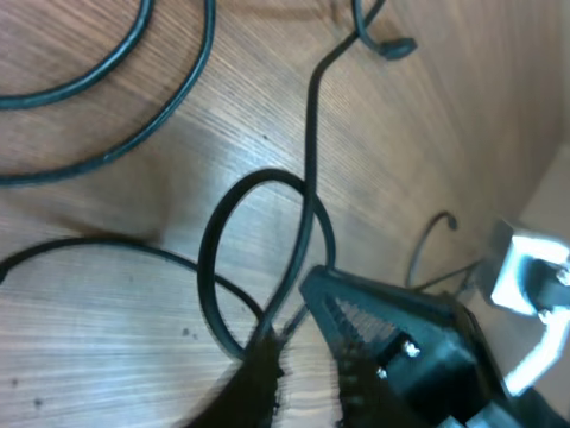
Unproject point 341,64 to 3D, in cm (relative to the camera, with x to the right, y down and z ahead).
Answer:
(4.2, -11.0, 28.1)

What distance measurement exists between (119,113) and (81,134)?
20 millimetres

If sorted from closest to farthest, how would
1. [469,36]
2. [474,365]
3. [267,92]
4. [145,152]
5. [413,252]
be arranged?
[474,365] → [145,152] → [267,92] → [469,36] → [413,252]

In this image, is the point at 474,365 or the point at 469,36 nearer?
the point at 474,365

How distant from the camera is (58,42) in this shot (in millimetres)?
169

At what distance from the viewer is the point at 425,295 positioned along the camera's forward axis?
21.0 cm

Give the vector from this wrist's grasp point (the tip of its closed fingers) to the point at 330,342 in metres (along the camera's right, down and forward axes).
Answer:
(0.019, 0.035, 0.110)

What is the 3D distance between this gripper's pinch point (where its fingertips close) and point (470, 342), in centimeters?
12.6

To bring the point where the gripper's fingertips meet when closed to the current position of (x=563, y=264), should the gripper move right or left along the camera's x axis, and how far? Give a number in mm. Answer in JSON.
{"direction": "right", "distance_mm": 119}

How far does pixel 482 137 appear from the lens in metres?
0.51

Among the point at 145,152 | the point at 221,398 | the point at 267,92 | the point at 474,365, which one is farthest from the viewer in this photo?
the point at 267,92

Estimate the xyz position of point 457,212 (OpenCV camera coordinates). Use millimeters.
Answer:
(263, -3, 566)

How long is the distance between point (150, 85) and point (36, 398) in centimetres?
19.4

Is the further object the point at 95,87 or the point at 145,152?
the point at 145,152

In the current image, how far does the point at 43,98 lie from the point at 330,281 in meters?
0.16

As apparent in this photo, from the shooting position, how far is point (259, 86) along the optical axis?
0.796 ft

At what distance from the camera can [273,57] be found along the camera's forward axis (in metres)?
0.24

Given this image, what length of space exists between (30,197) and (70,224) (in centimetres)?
2.3

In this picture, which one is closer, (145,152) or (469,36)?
(145,152)

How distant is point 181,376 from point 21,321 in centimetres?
13.6

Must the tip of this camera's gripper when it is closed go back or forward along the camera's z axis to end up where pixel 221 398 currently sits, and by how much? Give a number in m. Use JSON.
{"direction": "back", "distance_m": 0.033}

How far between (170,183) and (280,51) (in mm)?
106

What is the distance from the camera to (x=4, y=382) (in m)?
0.22

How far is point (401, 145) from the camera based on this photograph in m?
0.38

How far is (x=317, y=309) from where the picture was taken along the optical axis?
20.8 cm

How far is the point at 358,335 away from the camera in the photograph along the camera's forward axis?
8.13 inches

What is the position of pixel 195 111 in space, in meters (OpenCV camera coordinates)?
(-0.050, -0.058, 0.223)
